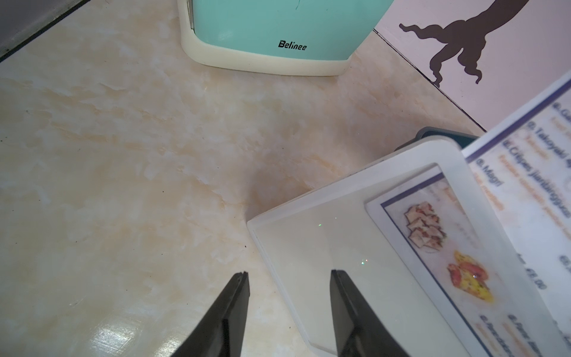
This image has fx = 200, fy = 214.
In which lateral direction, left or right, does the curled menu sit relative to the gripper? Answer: Right
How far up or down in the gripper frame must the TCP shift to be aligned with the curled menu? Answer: 5.2 centimetres up
